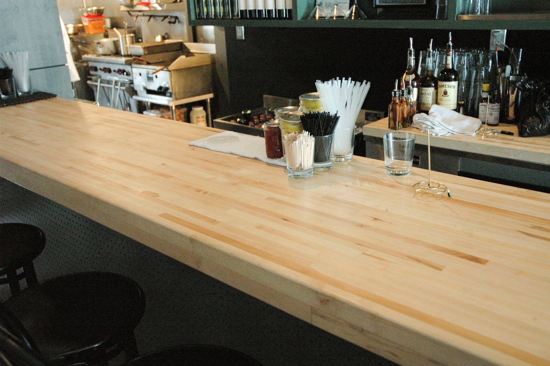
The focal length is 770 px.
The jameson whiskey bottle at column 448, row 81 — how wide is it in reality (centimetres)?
I'd put it at 8.2 centimetres.
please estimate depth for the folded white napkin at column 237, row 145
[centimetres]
252.8 centimetres.
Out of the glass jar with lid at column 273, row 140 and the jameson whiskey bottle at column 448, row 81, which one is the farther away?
The jameson whiskey bottle is farther.
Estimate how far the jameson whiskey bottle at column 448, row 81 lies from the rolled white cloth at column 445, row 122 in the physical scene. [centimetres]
Straight line: 18.5 centimetres.
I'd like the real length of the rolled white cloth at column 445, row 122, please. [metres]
0.267 metres.
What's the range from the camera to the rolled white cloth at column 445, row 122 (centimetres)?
About 302.8 centimetres.
